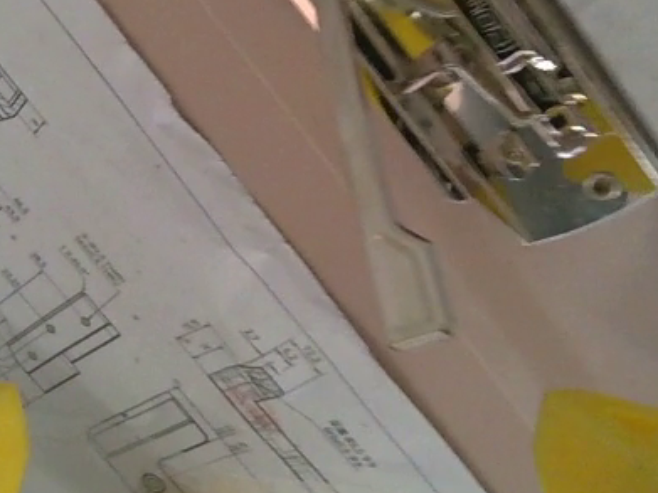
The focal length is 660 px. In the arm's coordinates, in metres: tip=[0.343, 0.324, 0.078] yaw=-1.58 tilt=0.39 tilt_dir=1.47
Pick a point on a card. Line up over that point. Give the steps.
Card: pixel (409, 280)
Where the gripper would land: (390, 225)
Gap right in the picture ≈ 0.014 m
Gap up in the picture ≈ 0.019 m, after correcting for the viewing angle (in raw pixels, the point is below the landing spot)
Picture right, in the arm's axes = (cos(yaw), sin(yaw)) = (cos(-1.58), sin(-1.58)) = (-0.009, -1.000)
Picture up, in the arm's axes = (-sin(yaw), cos(yaw)) = (1.000, -0.009)
Move = gap right * picture right + gap up * picture up = 0.014 * (-0.009, -1.000) + 0.019 * (1.000, -0.009) = (0.019, -0.014) m
Goal = tip + move = (0.343, 0.324) + (0.019, -0.014) = (0.362, 0.310) m
Length of the move = sqrt(0.019^2 + (-0.014)^2) = 0.024 m
Lined up before moving (within 0.02 m)? 0.024 >= 0.02, so no
